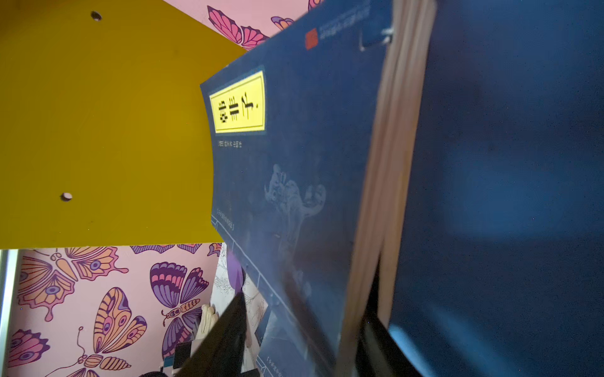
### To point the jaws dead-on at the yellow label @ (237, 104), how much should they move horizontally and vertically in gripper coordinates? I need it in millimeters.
left by 38 mm and up by 67 mm

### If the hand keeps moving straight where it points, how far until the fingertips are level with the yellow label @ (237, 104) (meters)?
0.09 m

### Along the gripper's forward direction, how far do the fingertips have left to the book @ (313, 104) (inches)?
1 in

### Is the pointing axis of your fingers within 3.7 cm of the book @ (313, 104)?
no

